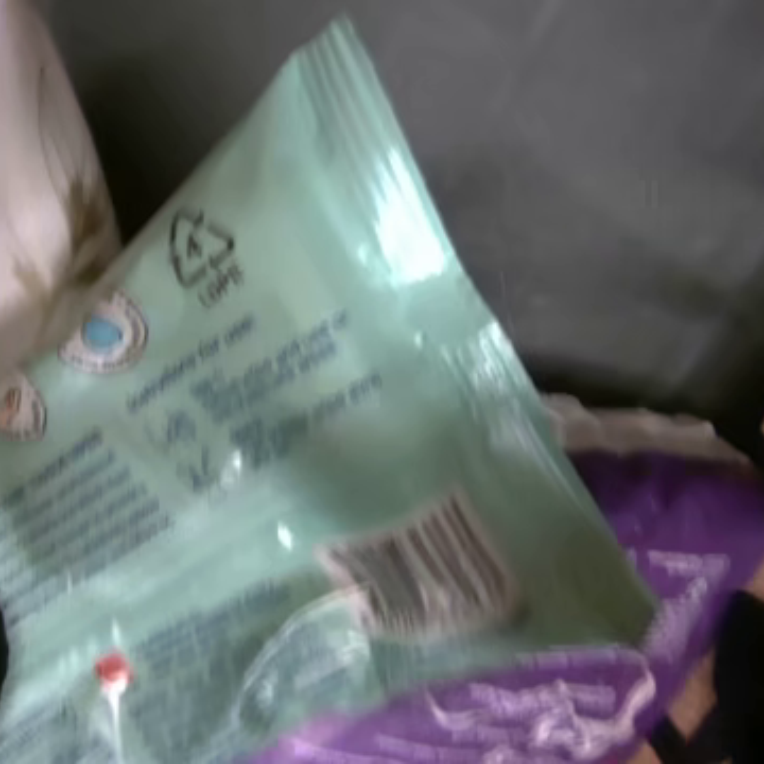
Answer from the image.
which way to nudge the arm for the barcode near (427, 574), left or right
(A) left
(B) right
(B)

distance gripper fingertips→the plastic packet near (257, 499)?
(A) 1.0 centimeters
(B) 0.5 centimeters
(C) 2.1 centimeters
(C)

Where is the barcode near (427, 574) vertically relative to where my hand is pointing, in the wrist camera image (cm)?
up by 1.1 centimeters

